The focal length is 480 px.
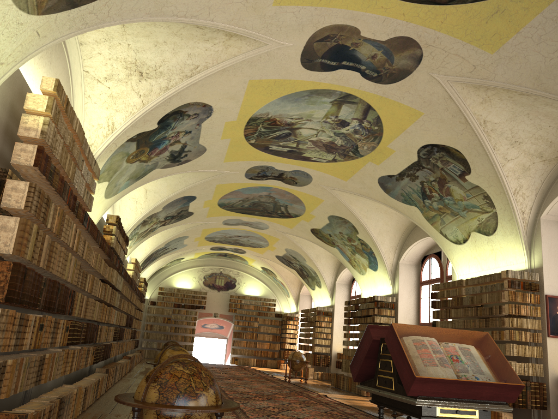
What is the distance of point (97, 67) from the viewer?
369 inches

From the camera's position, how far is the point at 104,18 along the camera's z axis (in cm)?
673

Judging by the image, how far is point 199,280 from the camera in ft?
116

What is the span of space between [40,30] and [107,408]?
25.6ft

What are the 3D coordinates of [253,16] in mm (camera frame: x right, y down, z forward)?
(-442, -3534, 8419)

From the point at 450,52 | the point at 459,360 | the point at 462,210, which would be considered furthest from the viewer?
the point at 462,210

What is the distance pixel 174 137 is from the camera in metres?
12.4

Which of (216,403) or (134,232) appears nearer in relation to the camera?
(216,403)

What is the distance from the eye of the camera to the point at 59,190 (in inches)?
284

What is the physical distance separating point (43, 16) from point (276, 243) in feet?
72.8

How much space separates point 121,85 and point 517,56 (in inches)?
300

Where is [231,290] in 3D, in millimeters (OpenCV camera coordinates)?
(-3483, 5265, 35696)

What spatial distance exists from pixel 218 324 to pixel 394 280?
19264 mm

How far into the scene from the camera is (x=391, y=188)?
610 inches

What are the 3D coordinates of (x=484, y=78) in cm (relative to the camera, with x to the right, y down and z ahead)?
(412, -281, 969)

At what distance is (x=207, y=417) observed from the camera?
15.5 feet

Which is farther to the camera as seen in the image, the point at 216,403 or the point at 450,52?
the point at 450,52

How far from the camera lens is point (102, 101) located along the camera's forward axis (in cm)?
991

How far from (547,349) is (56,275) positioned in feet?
35.2

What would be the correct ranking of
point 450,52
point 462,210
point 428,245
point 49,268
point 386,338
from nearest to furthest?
point 386,338 → point 49,268 → point 450,52 → point 462,210 → point 428,245

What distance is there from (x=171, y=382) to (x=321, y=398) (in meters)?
12.3

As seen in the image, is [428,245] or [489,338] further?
[428,245]

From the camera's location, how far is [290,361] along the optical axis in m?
22.4
